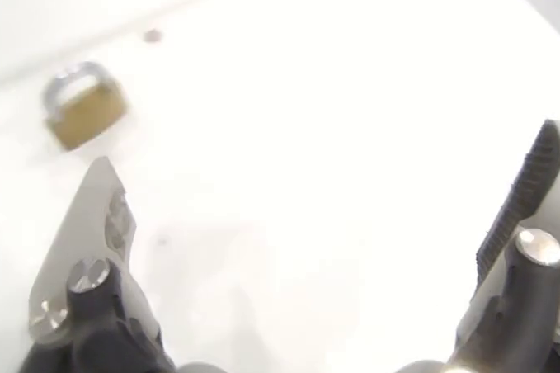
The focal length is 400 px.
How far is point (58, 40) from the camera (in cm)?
26.2
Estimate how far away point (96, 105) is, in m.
0.227
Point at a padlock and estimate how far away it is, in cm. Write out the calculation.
Position in the image: (84, 106)
Edges: (46, 123), (116, 81)
Size in pixels = √((116 − 46)² + (123 − 81)²) = 82 px
Actual size ≈ 4.5 cm
Depth = focal length × actual size ÷ size in pixels = 400 × 4.5 ÷ 82 = 22.0 cm
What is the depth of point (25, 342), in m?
0.196
